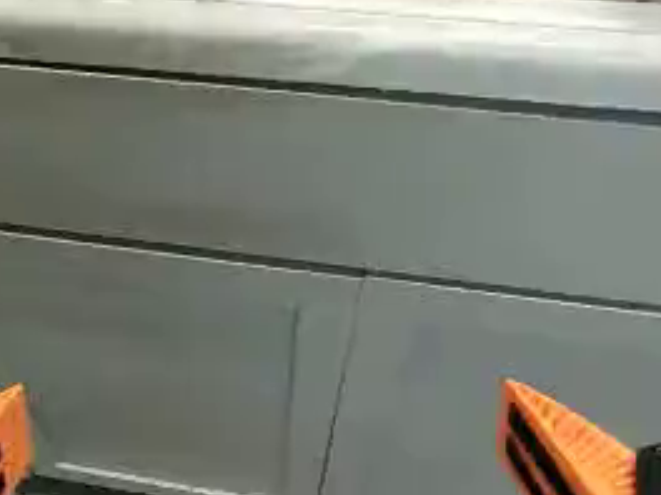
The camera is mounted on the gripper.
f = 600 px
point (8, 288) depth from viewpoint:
21.3 inches
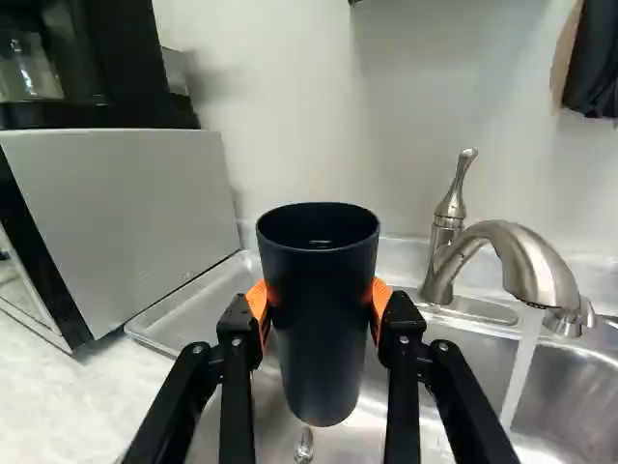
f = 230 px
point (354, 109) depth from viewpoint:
18.3 inches
